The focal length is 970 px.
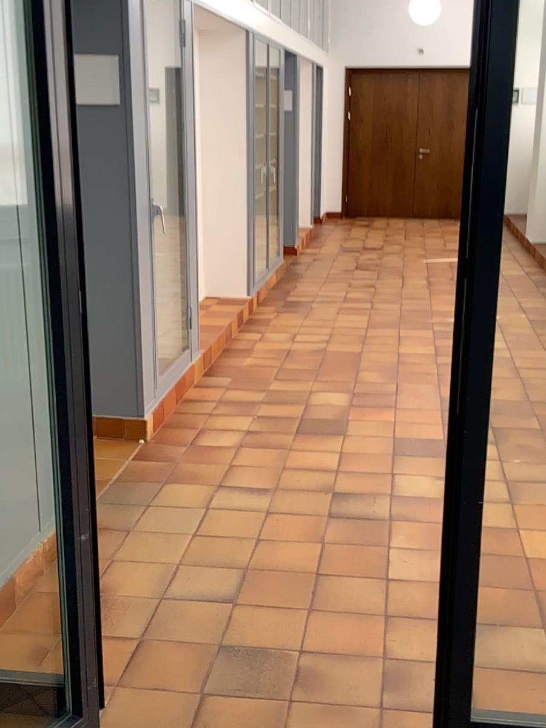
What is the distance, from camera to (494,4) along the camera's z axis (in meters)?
1.96

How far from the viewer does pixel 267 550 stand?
3.52 metres

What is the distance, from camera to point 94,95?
4.41 meters

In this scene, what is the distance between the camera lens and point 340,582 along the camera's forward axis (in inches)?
130

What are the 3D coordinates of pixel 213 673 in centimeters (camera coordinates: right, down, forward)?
(-17, 89, 277)

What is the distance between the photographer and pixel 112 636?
2.97 m

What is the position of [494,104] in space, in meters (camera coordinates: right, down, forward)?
(0.45, -0.53, 1.96)

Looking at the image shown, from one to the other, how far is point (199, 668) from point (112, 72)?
9.37ft

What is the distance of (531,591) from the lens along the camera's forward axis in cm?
323

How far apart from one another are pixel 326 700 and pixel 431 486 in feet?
5.13

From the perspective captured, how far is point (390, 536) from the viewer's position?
3.62m

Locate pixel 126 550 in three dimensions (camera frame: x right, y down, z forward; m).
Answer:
(-0.54, 0.68, 3.55)

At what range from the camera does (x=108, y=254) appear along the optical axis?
463cm

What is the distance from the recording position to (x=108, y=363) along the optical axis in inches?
186
